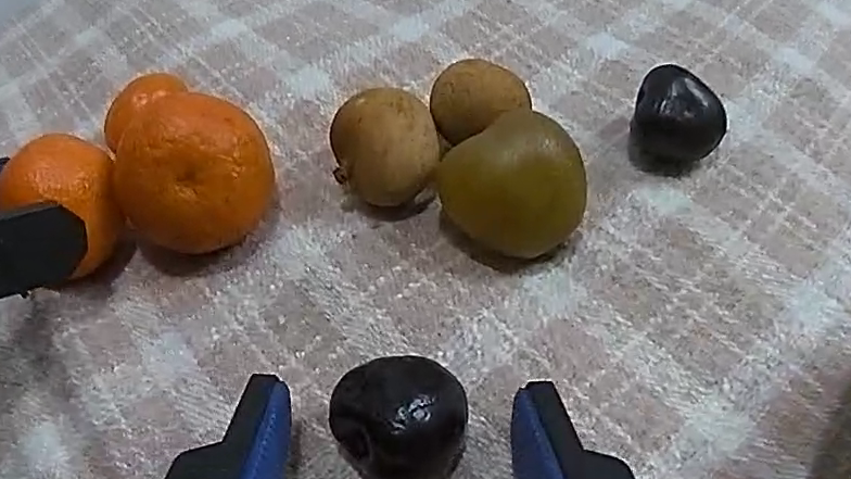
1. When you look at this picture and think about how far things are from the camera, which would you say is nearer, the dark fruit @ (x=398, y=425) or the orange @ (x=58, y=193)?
the dark fruit
